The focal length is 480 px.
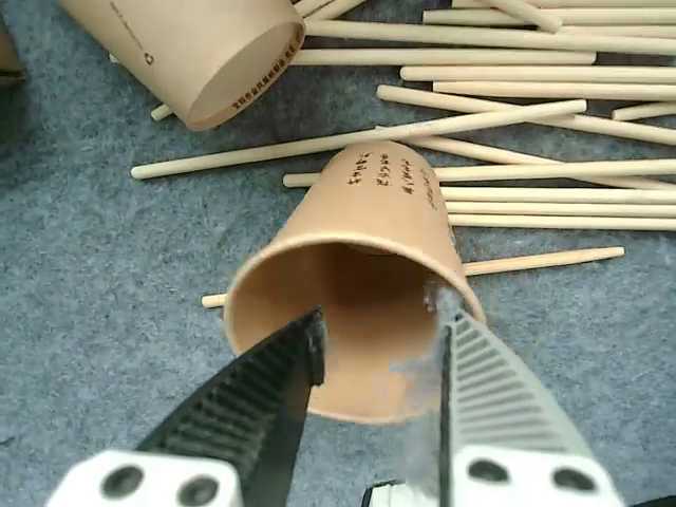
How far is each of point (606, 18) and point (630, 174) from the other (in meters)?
0.060

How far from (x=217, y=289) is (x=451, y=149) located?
127 mm

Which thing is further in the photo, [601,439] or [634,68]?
[601,439]

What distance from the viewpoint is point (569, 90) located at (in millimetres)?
186

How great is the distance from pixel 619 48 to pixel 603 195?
0.056 meters

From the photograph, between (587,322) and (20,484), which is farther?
(20,484)

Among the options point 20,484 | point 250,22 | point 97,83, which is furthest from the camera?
point 20,484

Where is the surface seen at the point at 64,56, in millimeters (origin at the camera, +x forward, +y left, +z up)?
(209, 119, 86)

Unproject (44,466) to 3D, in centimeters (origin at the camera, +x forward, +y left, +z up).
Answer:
(27.5, 16.9, -12.3)

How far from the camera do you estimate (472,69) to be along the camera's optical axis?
189 mm

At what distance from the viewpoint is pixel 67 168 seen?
224mm

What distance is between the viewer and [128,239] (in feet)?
0.756

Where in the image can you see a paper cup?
(385,201)

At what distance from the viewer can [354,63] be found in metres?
0.193

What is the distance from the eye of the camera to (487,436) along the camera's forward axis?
85mm

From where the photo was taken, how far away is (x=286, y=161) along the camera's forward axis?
212 mm

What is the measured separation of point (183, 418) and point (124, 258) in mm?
164

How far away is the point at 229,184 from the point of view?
0.217 metres
